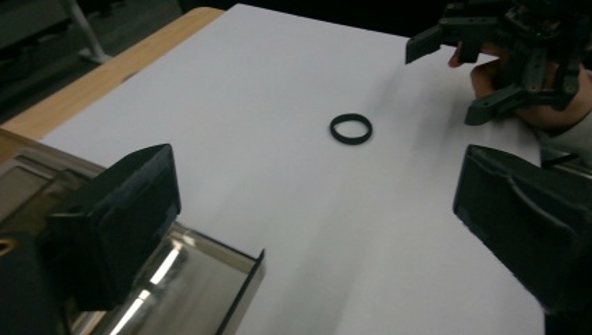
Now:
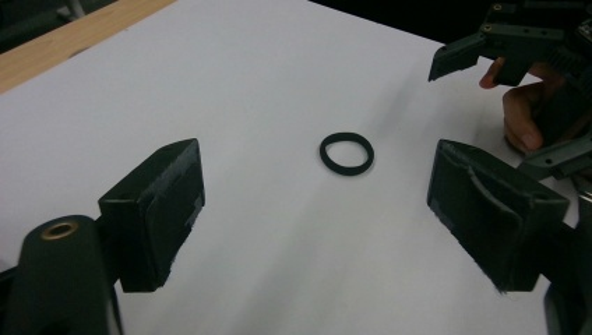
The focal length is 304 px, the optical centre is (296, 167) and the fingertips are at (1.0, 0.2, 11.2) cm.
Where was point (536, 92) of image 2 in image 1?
[494, 67]
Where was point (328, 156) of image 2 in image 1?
[336, 131]
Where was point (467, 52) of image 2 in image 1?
[430, 40]
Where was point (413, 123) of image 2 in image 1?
[403, 102]
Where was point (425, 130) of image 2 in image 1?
[413, 106]
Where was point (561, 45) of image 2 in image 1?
[497, 27]
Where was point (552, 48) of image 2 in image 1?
[491, 30]
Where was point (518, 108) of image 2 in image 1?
[482, 80]
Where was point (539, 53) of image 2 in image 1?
[484, 36]
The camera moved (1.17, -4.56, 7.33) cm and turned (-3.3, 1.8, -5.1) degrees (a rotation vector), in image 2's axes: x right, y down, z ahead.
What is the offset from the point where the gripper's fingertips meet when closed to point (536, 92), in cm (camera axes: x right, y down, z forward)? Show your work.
Match in image 1: (494, 67)
Lens distortion: small
Corrected for the turn = (494, 67) rotated by (3.3, -1.8, 5.1) degrees = (493, 67)
Disparity in x = 493 - 536 = -43 px
Pixels from centre = 493 - 296 = 197 px
Depth = (focal length * move right - pixels from centre * move ahead) / disparity = (304 * 1.17 - 197 * 7.33) / (-43) = (355.68 - 1444.01) / (-43) = -1088.33 / (-43) = 25.3 cm
Right of the camera ~ 20.3 cm
Down from the camera ~ -6.4 cm
Offset = (right, down, depth) - fingertips = (20.3, -6.4, 25.3) - (1.0, 0.2, 11.2) = (19.3, -6.6, 14.1) cm
Would the fingertips close on that exact spot? no
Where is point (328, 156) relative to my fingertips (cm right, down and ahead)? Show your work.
Match in image 1: (336, 131)
Lens distortion: small
Corrected for the turn = (336, 131) rotated by (3.3, -1.8, 5.1) degrees = (330, 117)
Disparity in y = 117 - 156 = -39 px
Pixels from centre = 117 - 167 = -50 px
Depth = (focal length * move down - pixels from centre * move ahead) / disparity = (304 * (-4.56) - (-50) * 7.33) / (-39) = (-1386.24 - (-366.5)) / (-39) = -1019.74 / (-39) = 26.1 cm
Right of the camera = (x - centre x) * depth / focal length = (328 - 296) * 26.1 / 304 = 2.7 cm
Down from the camera = (y - centre y) * depth / focal length = (156 - 167) * 26.1 / 304 = -0.9 cm
Offset = (right, down, depth) - fingertips = (2.7, -0.9, 26.1) - (1.0, 0.2, 11.2) = (1.7, -1.1, 14.9) cm
Would the fingertips close on that exact spot? no
